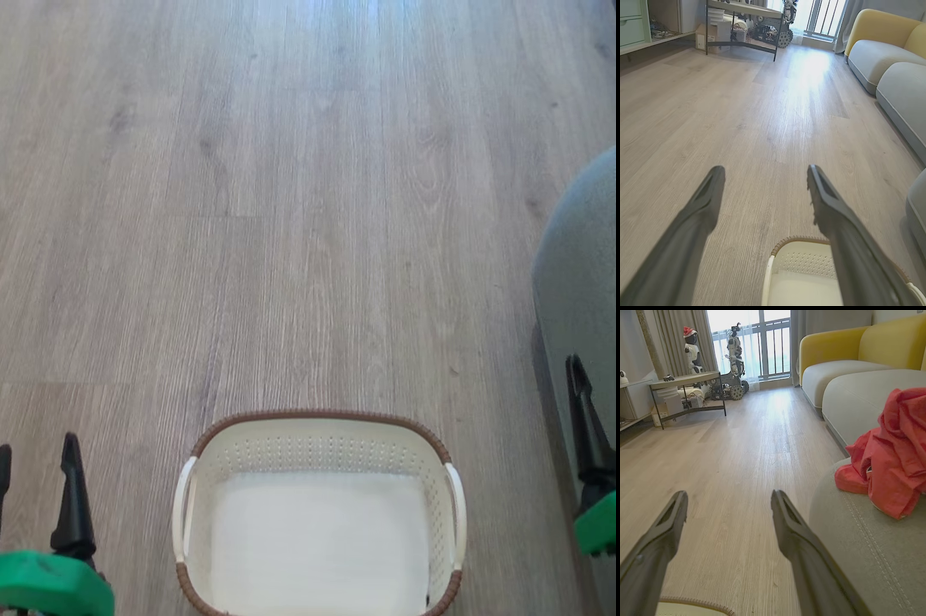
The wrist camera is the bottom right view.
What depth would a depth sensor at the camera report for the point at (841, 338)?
8.4 ft.
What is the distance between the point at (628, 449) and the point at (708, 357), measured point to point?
7.3 ft.
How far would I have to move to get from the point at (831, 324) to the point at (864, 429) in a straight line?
9.5 ft.
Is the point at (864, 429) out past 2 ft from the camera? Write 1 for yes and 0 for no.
1
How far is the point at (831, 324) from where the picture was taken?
10.3 ft.
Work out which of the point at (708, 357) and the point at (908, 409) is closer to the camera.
The point at (908, 409).
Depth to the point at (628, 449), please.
5.5 ft.
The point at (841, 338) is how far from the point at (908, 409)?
8.8 ft.
